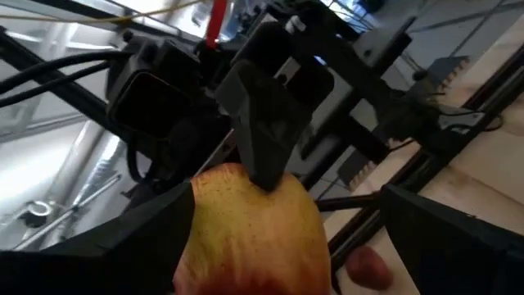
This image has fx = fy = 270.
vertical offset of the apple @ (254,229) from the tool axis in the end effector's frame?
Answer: In the wrist camera image, the vertical offset of the apple @ (254,229) from the gripper's pointing line is 1.0 centimetres down.
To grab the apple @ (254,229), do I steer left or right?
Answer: With the gripper as reference, the apple @ (254,229) sits to the left.
